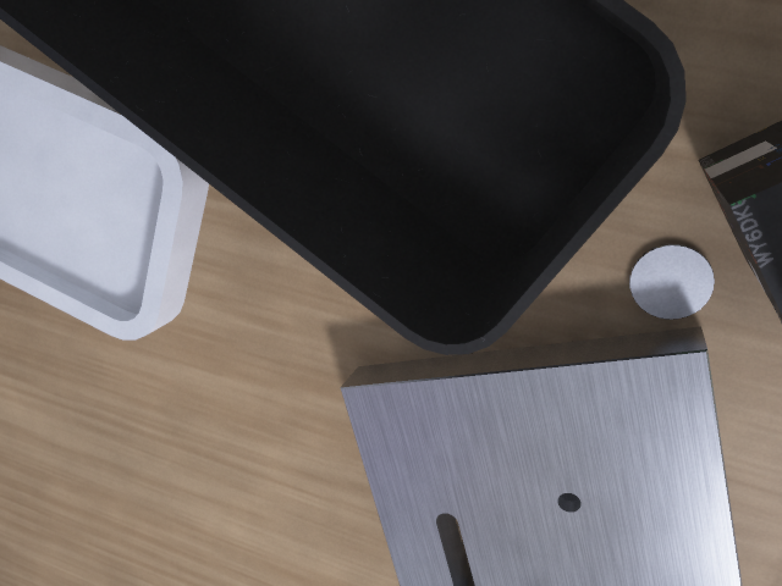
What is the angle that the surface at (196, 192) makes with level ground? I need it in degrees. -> 90
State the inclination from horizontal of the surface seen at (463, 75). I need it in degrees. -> 0
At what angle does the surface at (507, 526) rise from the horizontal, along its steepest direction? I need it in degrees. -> 0
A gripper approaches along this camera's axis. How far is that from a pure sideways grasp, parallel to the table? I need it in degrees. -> 63
